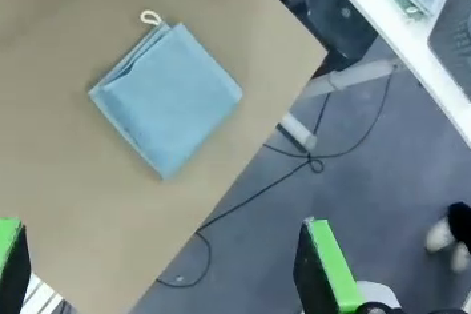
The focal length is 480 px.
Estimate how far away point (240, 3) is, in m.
0.802
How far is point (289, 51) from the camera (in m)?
0.816
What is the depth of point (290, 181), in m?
1.741
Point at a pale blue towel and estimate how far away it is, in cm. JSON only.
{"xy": [166, 97], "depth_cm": 71.0}
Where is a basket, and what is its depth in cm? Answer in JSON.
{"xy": [467, 39], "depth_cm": 82.5}
